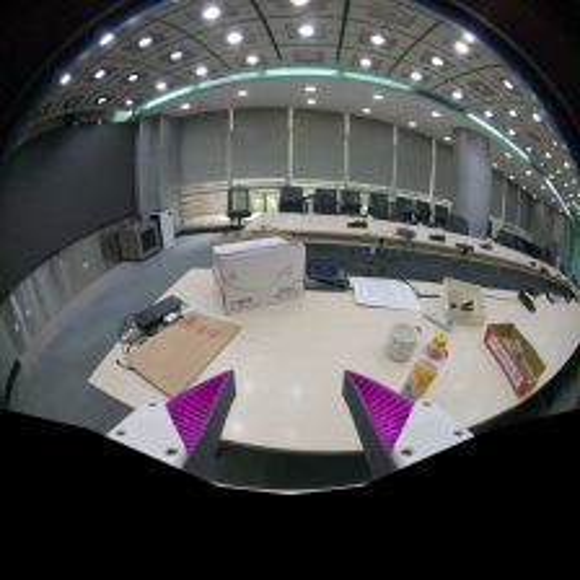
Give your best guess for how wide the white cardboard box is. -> 32.0 cm
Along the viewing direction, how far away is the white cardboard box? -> 75.8 cm
